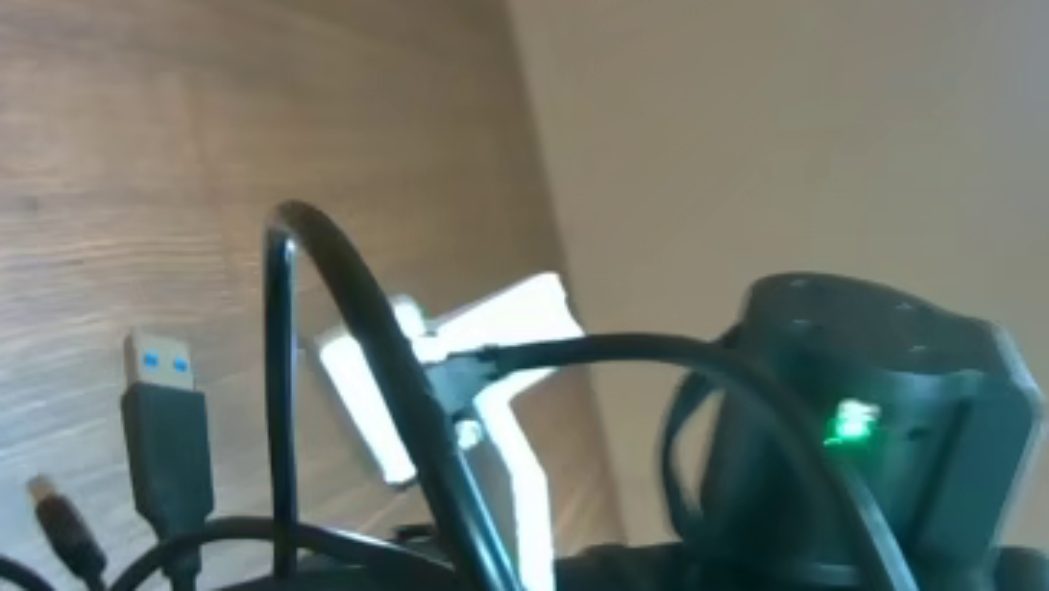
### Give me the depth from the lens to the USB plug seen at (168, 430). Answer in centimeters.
~19 centimeters

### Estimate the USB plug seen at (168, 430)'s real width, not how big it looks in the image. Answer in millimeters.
~16 millimeters

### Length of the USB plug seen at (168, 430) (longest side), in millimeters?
~42 millimeters

